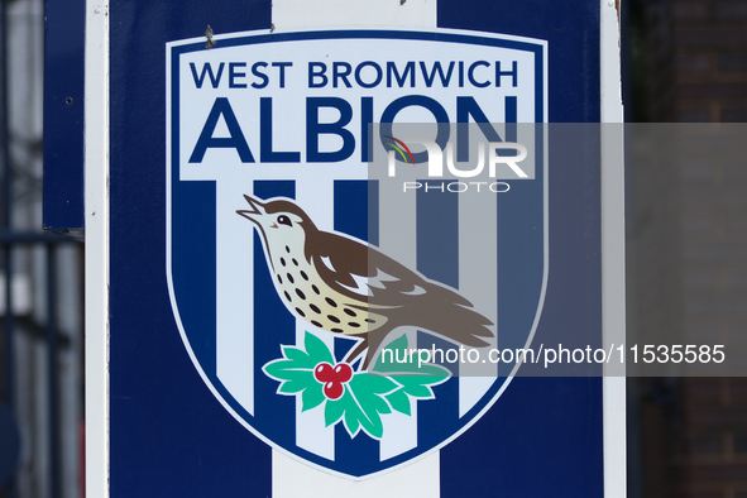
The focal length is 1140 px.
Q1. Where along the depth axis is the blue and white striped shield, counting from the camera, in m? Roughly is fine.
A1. I'd estimate 1.5 m.

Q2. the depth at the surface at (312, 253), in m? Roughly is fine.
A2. I'd say 1.5 m.

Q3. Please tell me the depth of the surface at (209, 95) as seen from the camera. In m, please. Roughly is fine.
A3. I'd say 1.6 m.

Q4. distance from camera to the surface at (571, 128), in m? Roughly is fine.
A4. Estimated at 1.5 m.

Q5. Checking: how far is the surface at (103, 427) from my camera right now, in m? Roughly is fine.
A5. About 1.5 m.

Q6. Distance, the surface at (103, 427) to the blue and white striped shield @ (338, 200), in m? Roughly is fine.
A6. approx 0.4 m

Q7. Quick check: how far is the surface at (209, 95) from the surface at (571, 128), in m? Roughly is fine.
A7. roughly 0.5 m

